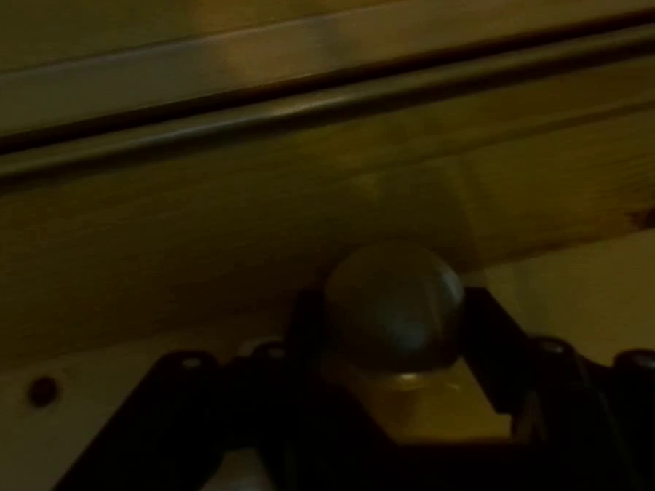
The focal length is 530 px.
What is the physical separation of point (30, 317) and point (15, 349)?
0.041 feet

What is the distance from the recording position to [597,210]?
0.21 metres

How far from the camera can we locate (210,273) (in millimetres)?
203

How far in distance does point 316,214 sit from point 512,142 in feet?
0.27

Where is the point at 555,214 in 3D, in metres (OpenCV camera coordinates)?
(0.086, -0.012, 0.208)

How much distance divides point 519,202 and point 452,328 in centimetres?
6.6

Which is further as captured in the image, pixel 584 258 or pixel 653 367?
pixel 584 258

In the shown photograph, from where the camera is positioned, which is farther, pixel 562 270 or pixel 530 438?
pixel 562 270

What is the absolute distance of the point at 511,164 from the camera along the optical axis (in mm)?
211

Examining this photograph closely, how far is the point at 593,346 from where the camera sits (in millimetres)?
188

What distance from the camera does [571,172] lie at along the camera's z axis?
0.701ft

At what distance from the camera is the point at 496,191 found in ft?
0.68

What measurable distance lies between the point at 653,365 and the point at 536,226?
93 mm

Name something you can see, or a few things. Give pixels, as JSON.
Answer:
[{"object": "round knob", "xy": [395, 305]}]

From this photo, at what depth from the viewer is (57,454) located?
0.573 ft

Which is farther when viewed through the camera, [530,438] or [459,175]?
[459,175]

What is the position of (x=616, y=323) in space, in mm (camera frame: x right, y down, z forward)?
(100, 27, 194)

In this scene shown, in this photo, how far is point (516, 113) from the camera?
21.5 cm
